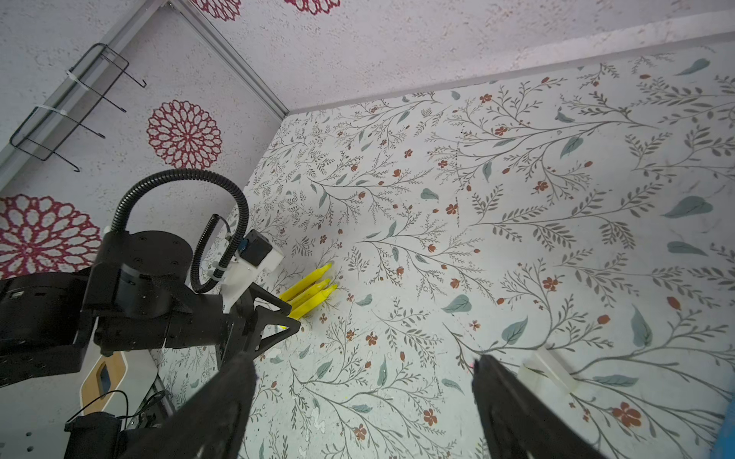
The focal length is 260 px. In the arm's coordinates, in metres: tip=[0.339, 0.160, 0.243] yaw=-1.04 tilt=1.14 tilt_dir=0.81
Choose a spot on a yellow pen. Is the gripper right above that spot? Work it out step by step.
Yellow pen: pixel (315, 276)
Going straight down, the gripper lands at: (484, 397)
Offset right in the picture: about -0.230 m
Offset up in the picture: about 0.167 m
Picture right, in the arm's axes = (cos(yaw), sin(yaw)) = (cos(-1.04), sin(-1.04)) = (0.506, -0.862)
Picture up, in the arm's axes = (-sin(yaw), cos(yaw)) = (0.862, 0.506)
Move = offset right * picture right + offset up * picture up = -0.230 * (0.506, -0.862) + 0.167 * (0.862, 0.506) = (0.028, 0.283) m
Goal = tip + move = (0.339, 0.160) + (0.028, 0.283) = (0.367, 0.443) m
Length of the move = sqrt(0.028^2 + 0.283^2) = 0.284 m
Lined up (within 0.02 m)? 0.284 >= 0.02, so no
